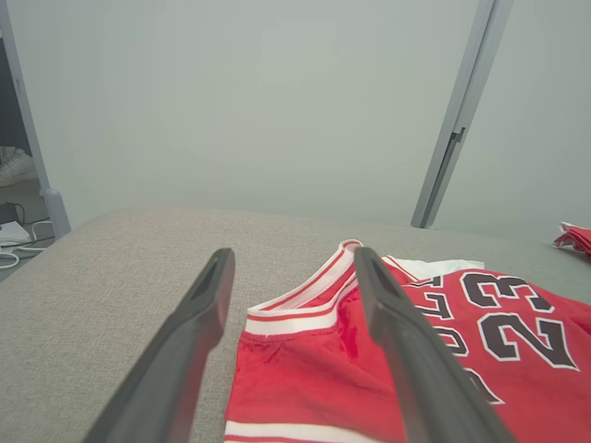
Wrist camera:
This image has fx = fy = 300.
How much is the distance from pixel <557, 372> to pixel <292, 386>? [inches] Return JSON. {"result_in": 7.9}
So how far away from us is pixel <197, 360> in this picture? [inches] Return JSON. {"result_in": 2.7}
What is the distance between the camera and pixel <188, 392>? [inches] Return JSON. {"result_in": 2.5}
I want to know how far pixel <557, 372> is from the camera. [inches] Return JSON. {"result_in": 8.4}
